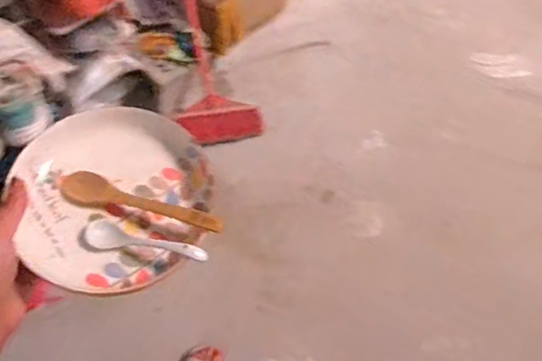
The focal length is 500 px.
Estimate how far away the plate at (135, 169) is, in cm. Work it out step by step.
Endpoints: (6, 184), (213, 184)
Actual size ≈ 19.0 cm
Size in the image = 213 - 6 = 207 px
Distance = focal length × actual size / size in the image = 500 × 19.0 / 207 = 45.9 cm
